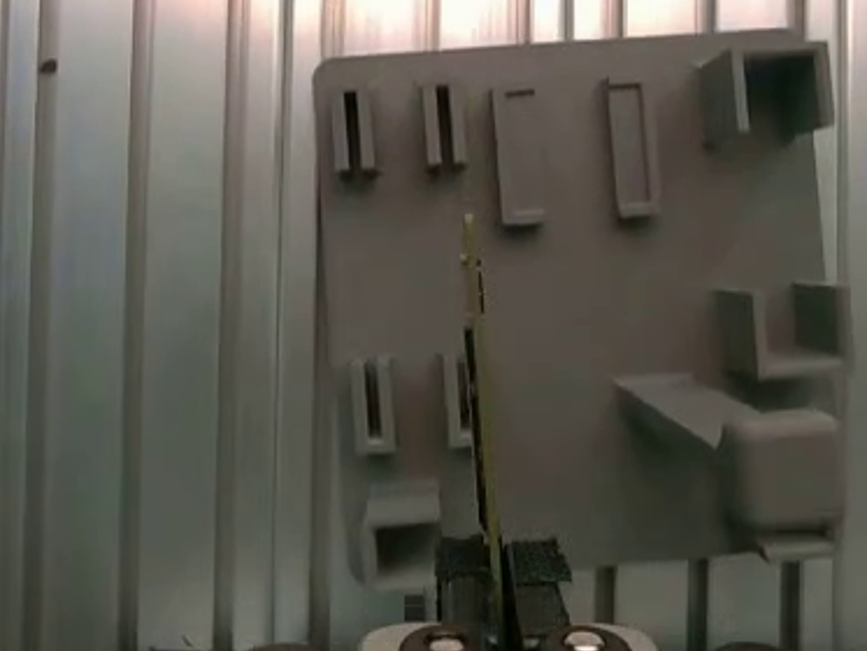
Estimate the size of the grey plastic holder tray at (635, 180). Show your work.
True size ≈ 21.4 cm
Edges: (564, 45), (598, 562)
Size in pixels = √((598 − 564)² + (562 − 45)²) = 518 px
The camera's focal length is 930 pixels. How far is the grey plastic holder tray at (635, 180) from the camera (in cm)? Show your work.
Distance = focal length × true size ÷ size in pixels = 930 × 21.4 ÷ 518 = 38.4 cm
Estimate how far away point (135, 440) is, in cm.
38.1
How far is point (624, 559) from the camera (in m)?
0.379
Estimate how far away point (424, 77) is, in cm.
37.4
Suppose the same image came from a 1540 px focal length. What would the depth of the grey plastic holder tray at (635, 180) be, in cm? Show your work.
Distance = focal length × true size ÷ size in pixels = 1540 × 21.4 ÷ 518 = 63.6 cm
